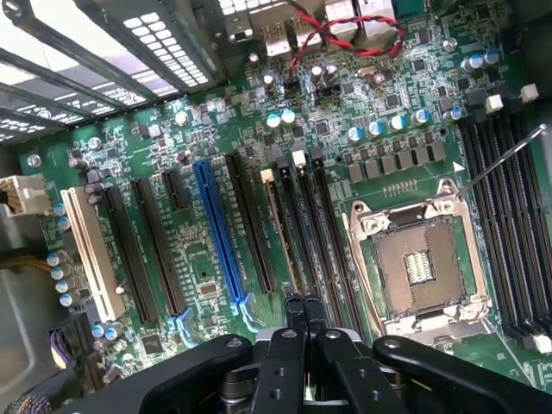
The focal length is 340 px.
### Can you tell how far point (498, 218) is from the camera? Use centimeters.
Approximately 21.0 centimeters.

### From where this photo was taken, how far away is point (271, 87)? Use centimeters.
Approximately 20.6 centimeters.

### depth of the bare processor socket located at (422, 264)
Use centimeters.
Approximately 21.5 centimeters.

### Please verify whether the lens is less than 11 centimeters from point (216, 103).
No.

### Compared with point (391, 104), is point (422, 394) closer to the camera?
Yes.

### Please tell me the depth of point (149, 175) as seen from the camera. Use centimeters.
Approximately 21.7 centimeters.

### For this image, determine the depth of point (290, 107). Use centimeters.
Approximately 21.0 centimeters.

